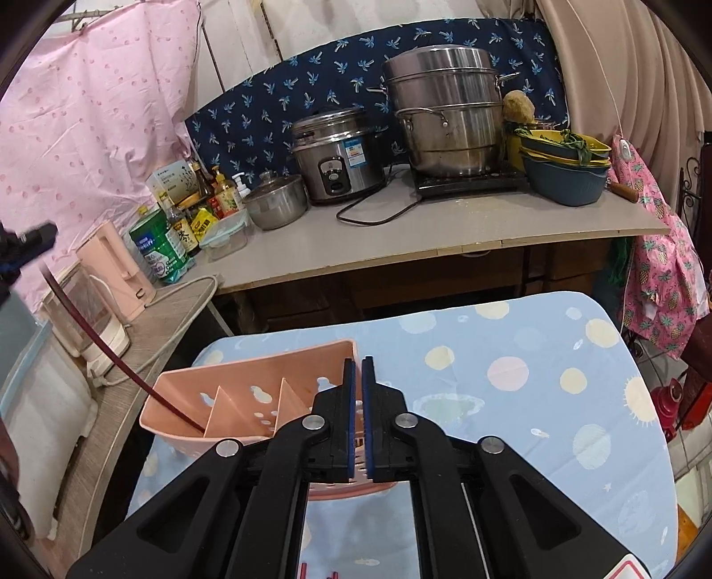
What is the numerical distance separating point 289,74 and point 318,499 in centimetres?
110.5

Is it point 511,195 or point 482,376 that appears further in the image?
point 511,195

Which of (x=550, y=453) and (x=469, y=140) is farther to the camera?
(x=469, y=140)

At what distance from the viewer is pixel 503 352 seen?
0.29 m

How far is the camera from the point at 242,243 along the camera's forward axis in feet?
2.29

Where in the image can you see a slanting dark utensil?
(102,339)

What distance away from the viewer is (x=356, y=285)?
637 millimetres

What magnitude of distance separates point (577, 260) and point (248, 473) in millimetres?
751

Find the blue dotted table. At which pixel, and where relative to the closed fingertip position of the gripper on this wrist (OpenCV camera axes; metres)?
[524,370], offset (0.184, 0.042, 0.130)

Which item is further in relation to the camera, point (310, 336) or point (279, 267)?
point (279, 267)

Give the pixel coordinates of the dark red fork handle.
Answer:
[116,362]

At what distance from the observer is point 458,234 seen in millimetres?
464

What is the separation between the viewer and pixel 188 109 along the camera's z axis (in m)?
0.81

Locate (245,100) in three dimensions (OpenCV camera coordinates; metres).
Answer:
(-0.421, -0.743, 0.770)

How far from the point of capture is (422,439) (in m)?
0.07

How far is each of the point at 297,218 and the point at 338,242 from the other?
0.26 metres

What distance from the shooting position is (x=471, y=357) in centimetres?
29.9

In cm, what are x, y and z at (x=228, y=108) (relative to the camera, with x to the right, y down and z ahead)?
(-50.0, -73.5, 79.1)

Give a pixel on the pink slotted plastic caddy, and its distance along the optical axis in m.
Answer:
(249, 401), 0.212 m

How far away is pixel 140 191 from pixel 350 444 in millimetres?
1094

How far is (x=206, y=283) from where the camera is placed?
532mm
